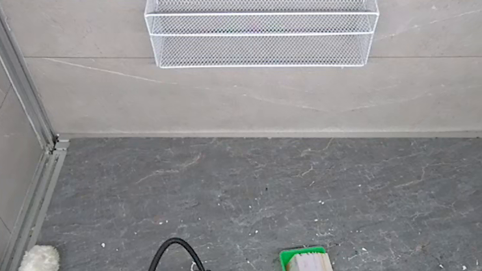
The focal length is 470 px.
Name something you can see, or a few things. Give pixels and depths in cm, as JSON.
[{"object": "white wire mesh basket", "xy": [184, 32], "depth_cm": 95.6}]
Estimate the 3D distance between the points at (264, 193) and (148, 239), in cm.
28.4
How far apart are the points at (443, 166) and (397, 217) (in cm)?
21.6
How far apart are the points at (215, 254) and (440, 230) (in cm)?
50.1
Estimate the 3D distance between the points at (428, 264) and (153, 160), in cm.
68.4
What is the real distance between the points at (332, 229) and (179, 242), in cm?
38.6
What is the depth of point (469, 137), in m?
1.254
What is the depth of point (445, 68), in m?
1.111
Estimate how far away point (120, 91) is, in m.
1.156
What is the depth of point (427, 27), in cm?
103.1
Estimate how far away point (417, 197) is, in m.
1.114
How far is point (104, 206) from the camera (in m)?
1.092
